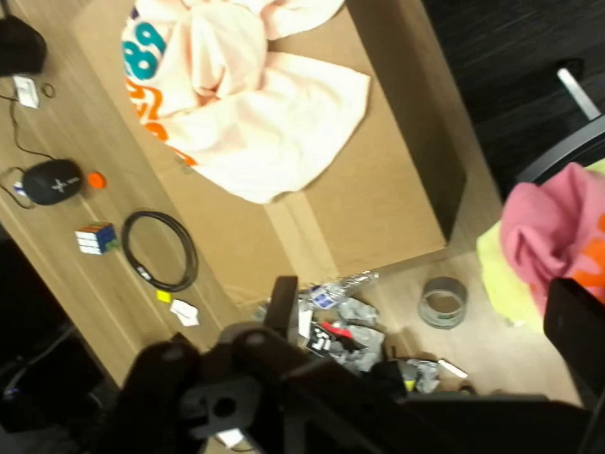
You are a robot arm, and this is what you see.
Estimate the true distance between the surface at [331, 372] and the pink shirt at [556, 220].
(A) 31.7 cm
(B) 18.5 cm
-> A
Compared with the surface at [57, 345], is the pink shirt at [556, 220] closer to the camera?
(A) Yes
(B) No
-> A
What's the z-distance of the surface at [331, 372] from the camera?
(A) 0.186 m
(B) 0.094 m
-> B
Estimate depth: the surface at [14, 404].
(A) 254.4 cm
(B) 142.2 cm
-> A
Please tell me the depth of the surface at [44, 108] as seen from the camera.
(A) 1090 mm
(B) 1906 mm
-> A
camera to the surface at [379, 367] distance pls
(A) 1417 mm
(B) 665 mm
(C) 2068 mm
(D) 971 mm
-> D
